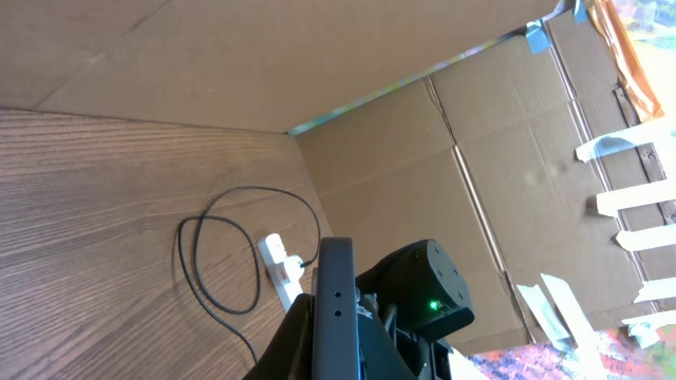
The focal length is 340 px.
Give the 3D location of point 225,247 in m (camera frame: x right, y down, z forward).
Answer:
(-0.208, 0.104, 0.628)

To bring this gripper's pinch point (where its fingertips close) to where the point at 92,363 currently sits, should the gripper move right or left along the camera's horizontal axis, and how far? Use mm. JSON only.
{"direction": "left", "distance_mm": 267}

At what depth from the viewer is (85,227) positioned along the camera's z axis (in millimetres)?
414

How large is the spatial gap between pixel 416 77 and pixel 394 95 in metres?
0.08

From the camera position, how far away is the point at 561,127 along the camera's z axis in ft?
2.86

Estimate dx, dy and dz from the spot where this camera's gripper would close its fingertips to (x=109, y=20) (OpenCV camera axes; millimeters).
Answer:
(-218, -196, 229)

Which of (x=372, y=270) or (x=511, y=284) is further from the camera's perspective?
(x=511, y=284)

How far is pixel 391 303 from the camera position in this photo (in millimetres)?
258

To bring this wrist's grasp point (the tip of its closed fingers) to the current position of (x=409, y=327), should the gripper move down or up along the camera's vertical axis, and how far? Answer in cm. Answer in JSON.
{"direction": "down", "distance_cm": 7.3}

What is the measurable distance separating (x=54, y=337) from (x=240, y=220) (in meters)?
0.37

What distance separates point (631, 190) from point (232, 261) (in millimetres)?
948

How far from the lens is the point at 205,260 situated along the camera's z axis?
1.872 feet

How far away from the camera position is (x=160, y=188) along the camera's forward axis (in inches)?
21.25

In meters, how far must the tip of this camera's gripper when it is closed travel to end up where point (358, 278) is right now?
0.20

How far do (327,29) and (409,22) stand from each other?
6.62 inches

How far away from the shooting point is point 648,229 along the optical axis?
0.83 meters

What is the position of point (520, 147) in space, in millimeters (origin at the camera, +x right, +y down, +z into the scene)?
(483, -116, 909)

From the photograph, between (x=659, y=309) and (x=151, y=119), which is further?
(x=659, y=309)

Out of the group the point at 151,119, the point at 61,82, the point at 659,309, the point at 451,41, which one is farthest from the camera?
the point at 659,309

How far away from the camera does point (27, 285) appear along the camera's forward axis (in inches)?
13.52

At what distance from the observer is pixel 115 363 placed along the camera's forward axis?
389 mm

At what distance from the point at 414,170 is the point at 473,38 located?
1.227 feet

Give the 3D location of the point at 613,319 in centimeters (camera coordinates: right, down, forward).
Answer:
(71.2, 33.5, 88.0)

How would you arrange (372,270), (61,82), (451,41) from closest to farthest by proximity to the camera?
(372,270) → (61,82) → (451,41)

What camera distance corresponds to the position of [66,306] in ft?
1.20

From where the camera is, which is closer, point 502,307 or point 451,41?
point 451,41

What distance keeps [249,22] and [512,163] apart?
30.63 inches
